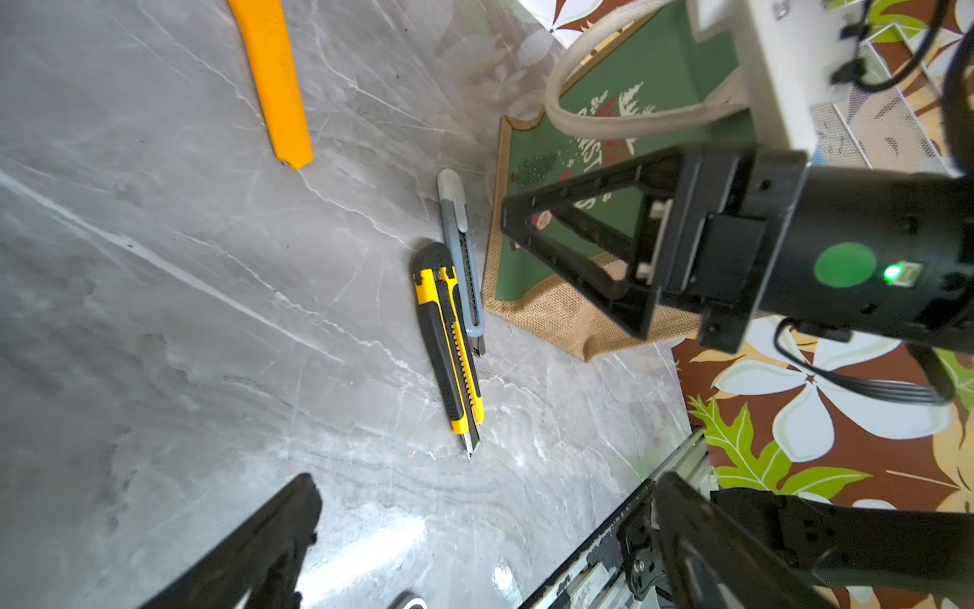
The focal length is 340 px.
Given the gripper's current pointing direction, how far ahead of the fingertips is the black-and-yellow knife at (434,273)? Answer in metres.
0.189 metres

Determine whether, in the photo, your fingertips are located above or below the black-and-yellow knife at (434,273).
below

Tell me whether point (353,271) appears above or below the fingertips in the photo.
above

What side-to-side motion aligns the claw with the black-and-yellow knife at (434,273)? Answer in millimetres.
40 millimetres to the left

